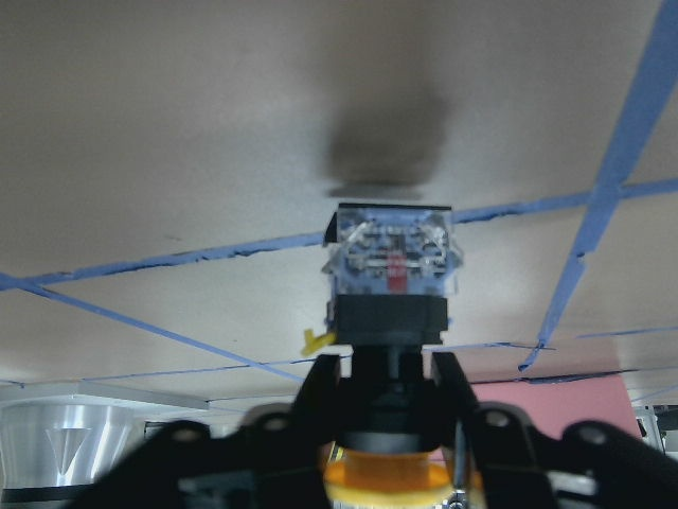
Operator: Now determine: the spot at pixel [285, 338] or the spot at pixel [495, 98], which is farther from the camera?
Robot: the spot at pixel [285, 338]
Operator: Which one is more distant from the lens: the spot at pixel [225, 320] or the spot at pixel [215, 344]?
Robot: the spot at pixel [215, 344]
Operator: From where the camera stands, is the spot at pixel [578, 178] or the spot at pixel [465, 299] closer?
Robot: the spot at pixel [578, 178]
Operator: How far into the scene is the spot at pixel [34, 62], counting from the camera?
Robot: 4.0 in
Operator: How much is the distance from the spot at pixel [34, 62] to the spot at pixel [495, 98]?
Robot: 3.9 in
